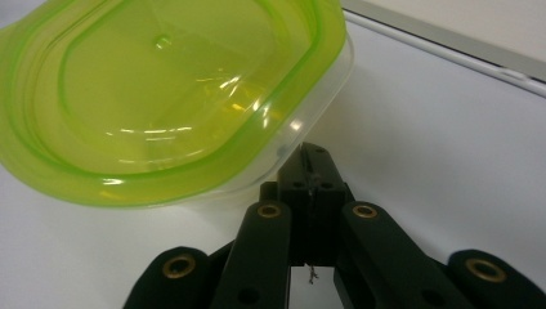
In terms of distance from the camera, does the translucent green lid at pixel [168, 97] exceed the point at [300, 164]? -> Yes.
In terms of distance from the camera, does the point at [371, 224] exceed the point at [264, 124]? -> No.
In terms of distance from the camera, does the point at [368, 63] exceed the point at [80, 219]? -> Yes.
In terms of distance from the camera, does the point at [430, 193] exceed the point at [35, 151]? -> No.
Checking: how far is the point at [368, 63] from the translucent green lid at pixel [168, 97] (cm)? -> About 10.6cm.
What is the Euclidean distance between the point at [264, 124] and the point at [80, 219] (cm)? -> About 9.3cm.
